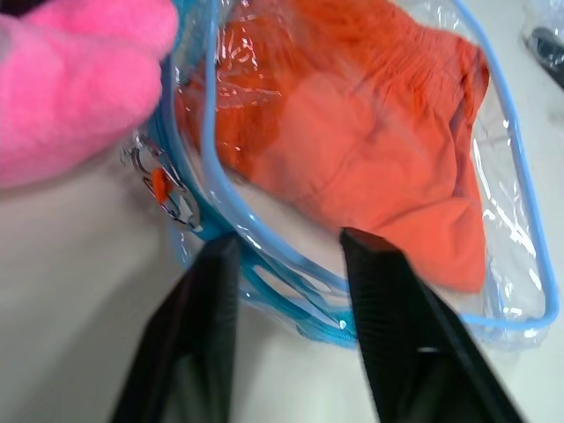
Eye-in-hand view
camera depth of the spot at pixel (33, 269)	11.7 cm
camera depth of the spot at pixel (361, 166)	16.1 cm
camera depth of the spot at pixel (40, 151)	9.4 cm
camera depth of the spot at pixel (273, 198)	15.1 cm
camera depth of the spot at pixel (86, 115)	9.1 cm
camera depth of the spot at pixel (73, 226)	12.9 cm
